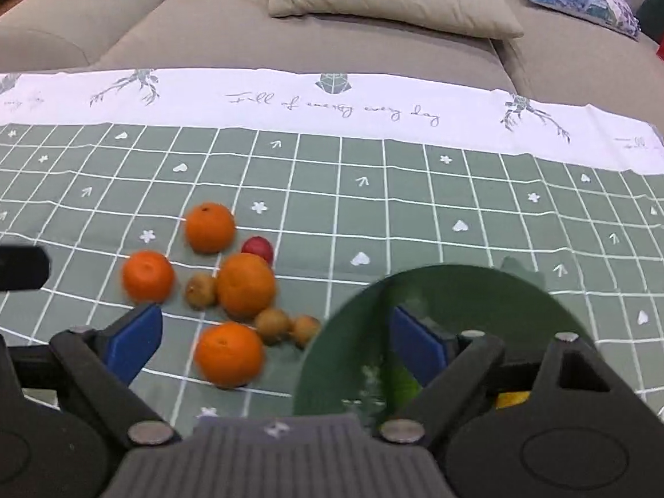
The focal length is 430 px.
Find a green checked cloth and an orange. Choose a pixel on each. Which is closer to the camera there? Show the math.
Green checked cloth: at (456, 188), depth ≈ 41.6 cm
Orange: at (227, 353), depth ≈ 26.7 cm
Compare the depths: 26.7 < 41.6
Answer: orange
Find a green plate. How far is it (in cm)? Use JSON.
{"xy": [456, 296], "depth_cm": 24.9}
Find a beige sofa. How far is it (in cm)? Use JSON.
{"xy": [342, 39], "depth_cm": 65.0}
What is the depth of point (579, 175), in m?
0.426
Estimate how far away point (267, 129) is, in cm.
49.4
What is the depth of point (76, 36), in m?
0.702
